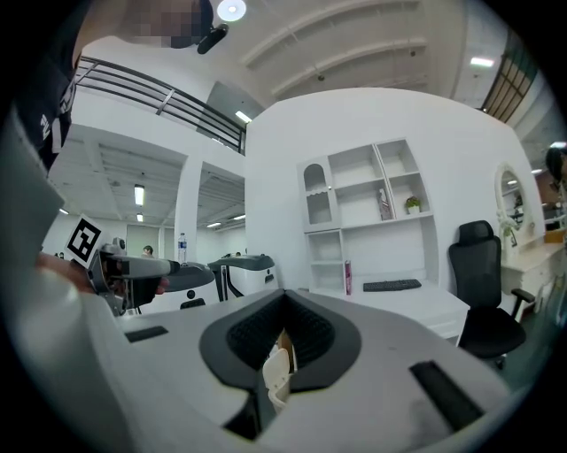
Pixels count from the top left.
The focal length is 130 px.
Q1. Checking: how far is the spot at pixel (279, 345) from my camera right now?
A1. 81 cm.

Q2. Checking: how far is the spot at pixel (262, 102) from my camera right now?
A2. 342 cm.

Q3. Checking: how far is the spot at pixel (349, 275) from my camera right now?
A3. 92 cm.

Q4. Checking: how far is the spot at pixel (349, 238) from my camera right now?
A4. 122 cm.

